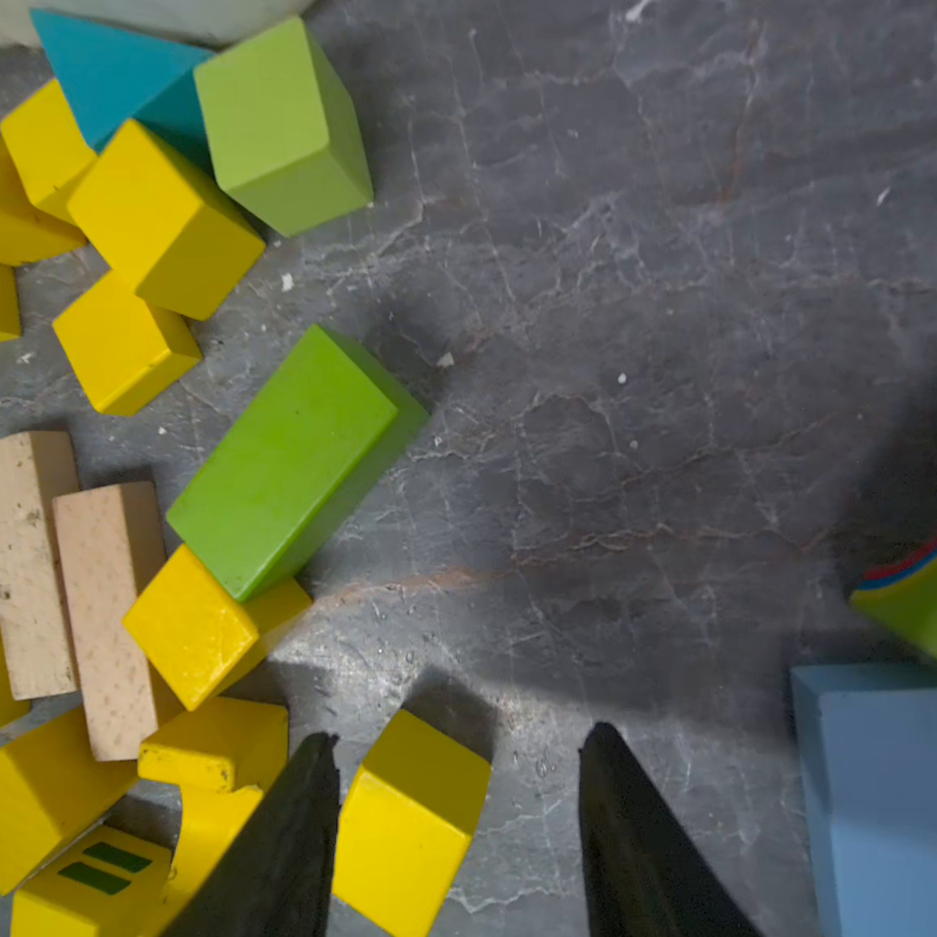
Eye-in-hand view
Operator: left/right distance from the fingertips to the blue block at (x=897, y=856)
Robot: That's 3.8 inches to the right.
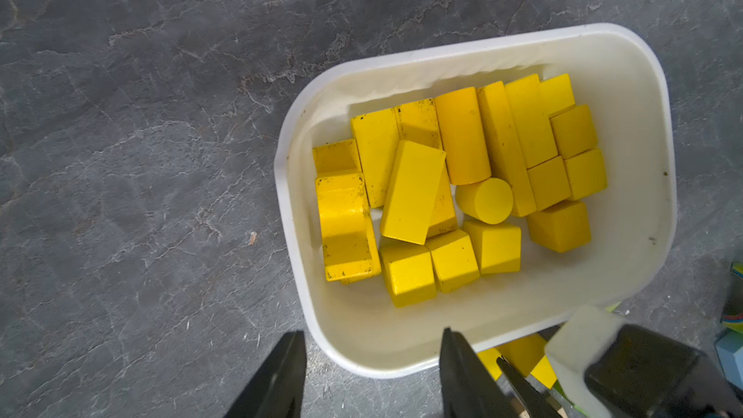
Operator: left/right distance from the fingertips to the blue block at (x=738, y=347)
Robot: That's 13.7 inches to the right.
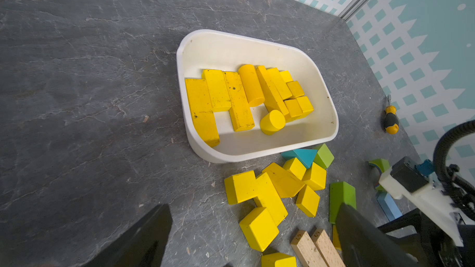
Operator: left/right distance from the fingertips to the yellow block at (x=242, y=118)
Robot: That's 0.6 inches to the left.
